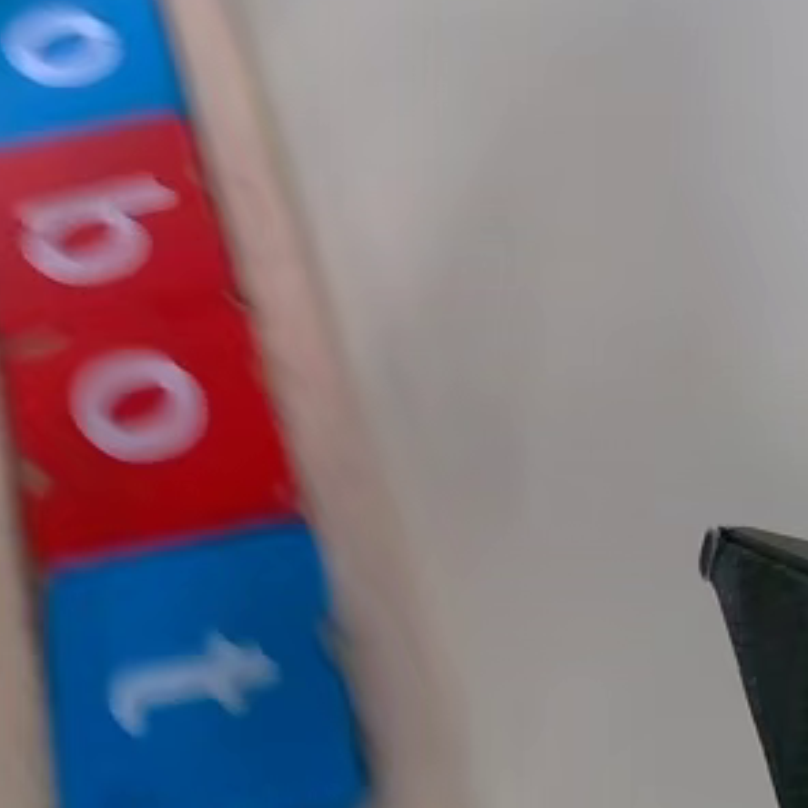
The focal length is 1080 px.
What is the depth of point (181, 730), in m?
0.112
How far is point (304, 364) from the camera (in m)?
0.151
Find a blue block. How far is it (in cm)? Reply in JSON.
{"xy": [200, 691], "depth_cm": 11.4}
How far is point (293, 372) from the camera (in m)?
0.151
